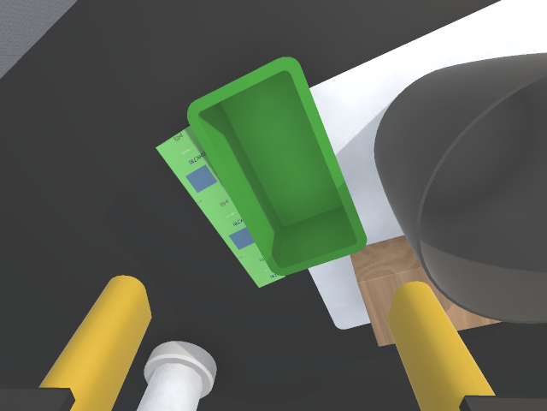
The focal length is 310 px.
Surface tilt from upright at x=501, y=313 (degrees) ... 1
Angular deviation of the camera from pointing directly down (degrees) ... 26
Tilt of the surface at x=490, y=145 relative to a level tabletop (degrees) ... 0
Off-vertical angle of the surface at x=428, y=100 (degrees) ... 3
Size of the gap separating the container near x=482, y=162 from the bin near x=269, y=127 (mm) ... 23
